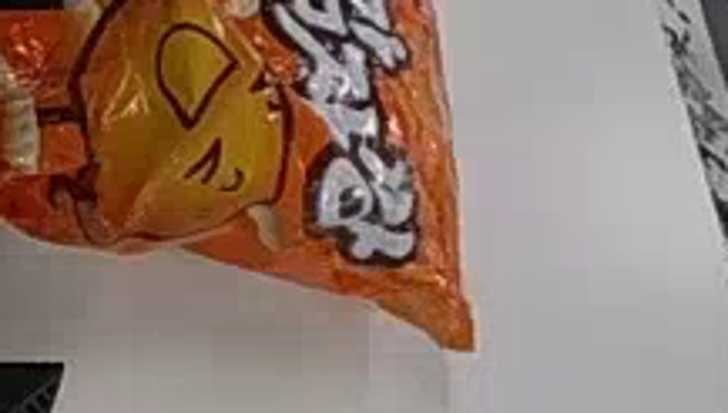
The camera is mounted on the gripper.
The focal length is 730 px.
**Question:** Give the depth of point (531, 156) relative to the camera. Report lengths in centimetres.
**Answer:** ~43.0 cm

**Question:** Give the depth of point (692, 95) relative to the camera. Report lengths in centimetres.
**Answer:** ~247.0 cm

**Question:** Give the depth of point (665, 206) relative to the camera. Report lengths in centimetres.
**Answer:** ~51.0 cm

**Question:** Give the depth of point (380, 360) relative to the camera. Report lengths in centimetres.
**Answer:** ~31.4 cm

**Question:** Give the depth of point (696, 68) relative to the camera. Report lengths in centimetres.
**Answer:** ~256.4 cm

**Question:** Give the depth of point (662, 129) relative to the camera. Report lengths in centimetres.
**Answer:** ~54.5 cm

